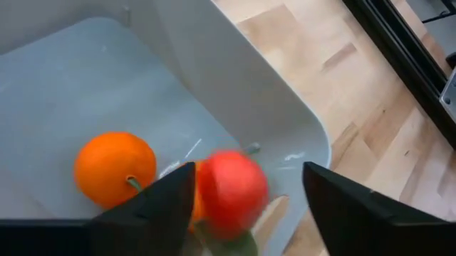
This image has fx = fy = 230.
sideways move to the grey bin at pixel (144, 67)	78 millimetres to the left
in-hand camera vertical offset from the gripper axis to the grey bin	40 millimetres up
the grey bin z-depth	183 millimetres
